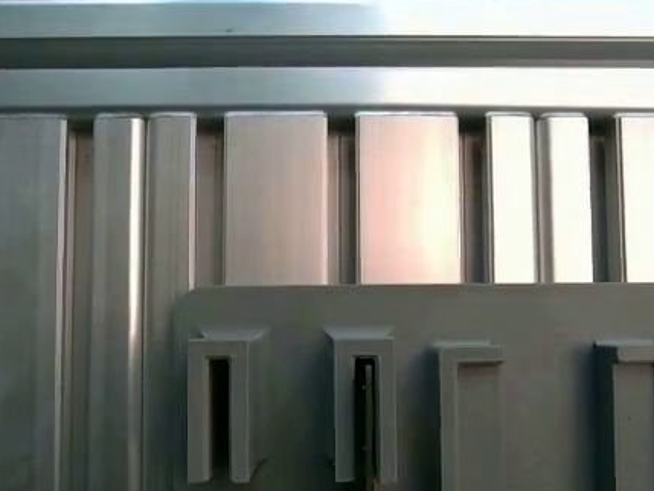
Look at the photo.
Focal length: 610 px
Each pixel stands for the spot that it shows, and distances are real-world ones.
Going straight from the spot at pixel (339, 385) to the spot at pixel (26, 314) covers nine centimetres.
The depth of the spot at pixel (511, 116) is nineteen centimetres.
The estimated depth of the spot at pixel (345, 368) from the camera is fifteen centimetres.
The distance from the spot at pixel (139, 368) to the spot at pixel (511, 116) is thirteen centimetres.
In this image, the depth of the spot at pixel (226, 459) is roughly fifteen centimetres.
In this image, the depth of the spot at pixel (139, 368) is roughly seventeen centimetres.
The image puts the spot at pixel (339, 385) at a depth of fifteen centimetres.
The spot at pixel (284, 449) lies at roughly seventeen centimetres from the camera.
